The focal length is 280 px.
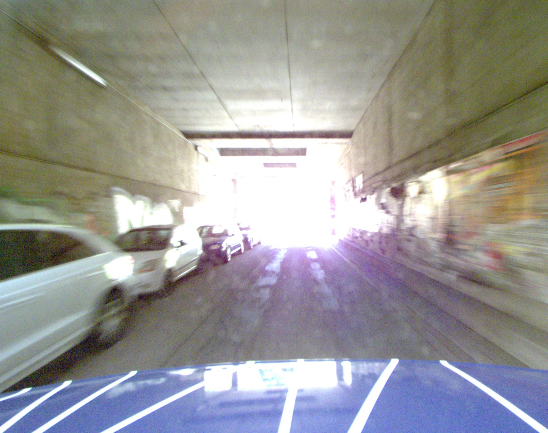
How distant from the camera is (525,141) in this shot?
255 cm

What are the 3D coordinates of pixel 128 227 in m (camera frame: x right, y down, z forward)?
(-4.09, 0.31, 8.40)

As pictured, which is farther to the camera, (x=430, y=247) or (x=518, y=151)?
(x=430, y=247)

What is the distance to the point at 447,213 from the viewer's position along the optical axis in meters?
4.01

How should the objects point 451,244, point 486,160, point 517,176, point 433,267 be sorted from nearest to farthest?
point 517,176, point 486,160, point 451,244, point 433,267

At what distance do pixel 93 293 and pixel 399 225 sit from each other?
571cm

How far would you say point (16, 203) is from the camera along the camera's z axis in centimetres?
532

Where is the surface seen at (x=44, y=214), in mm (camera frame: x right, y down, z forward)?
(-4322, -40, 5792)

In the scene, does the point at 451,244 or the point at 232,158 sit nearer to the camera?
the point at 451,244

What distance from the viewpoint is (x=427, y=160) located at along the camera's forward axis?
469 centimetres

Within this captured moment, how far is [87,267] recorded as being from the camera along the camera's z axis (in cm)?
360

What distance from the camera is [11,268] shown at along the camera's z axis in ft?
9.27

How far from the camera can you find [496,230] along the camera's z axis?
2978 millimetres

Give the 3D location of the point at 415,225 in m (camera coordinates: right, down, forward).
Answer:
(2.82, 0.17, 5.24)

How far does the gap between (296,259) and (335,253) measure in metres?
2.10

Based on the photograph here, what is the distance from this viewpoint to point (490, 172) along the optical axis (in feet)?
9.98

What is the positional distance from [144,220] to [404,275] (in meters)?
7.79

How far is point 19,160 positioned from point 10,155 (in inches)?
6.0

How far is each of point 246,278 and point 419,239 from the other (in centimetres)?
474

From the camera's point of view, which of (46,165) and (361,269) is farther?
(361,269)

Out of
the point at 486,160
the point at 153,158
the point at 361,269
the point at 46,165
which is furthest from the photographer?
the point at 153,158

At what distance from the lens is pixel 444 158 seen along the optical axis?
13.5 feet

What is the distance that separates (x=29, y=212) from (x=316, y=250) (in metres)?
10.4
